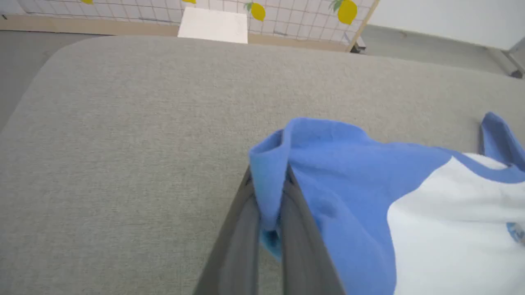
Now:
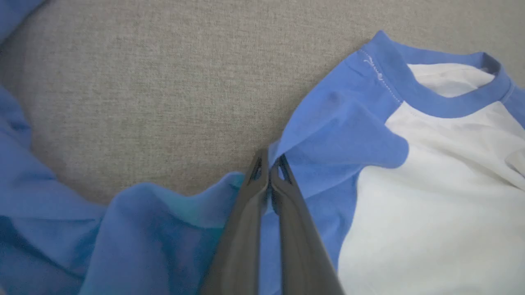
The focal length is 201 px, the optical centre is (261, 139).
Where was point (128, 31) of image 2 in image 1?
[177, 180]
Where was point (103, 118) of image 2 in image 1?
[160, 241]
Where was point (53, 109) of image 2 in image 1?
[130, 238]
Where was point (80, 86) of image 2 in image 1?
[147, 220]
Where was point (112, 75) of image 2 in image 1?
[166, 210]
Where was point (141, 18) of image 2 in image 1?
[184, 170]
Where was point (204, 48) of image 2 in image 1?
[223, 185]
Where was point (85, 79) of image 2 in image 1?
[150, 215]
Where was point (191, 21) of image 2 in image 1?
[215, 167]
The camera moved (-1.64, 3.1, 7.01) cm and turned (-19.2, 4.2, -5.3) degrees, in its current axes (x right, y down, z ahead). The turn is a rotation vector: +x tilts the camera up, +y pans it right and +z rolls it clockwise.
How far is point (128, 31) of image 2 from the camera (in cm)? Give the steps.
Same point in image 1: (177, 180)
Lens distortion: small
Corrected for the turn = (177, 180) rotated by (19.2, -4.2, 5.3) degrees = (159, 103)
Shift in y = 103 − 31 = 72 px
Pixels from centre = 103 − 139 = -36 px
Depth = (focal length × move down − pixels from centre × move ahead) ÷ shift = (201 × 3.1 − (-36) × 7.01) ÷ 72 = (623.1 − (-252.36)) ÷ 72 = 875.46 ÷ 72 = 12.2 cm
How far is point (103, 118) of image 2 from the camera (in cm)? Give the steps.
Same point in image 1: (160, 241)
Lens distortion: small
Corrected for the turn = (160, 241) rotated by (19.2, -4.2, 5.3) degrees = (146, 159)
Shift in x = 146 − 103 = 43 px
Pixels from centre = 146 − 261 = -115 px
Depth = (focal length × move right − pixels from centre × move ahead) ÷ shift = (201 × (-1.64) − (-115) × 7.01) ÷ 43 = (-329.64 − (-806.15)) ÷ 43 = 476.51 ÷ 43 = 11.1 cm
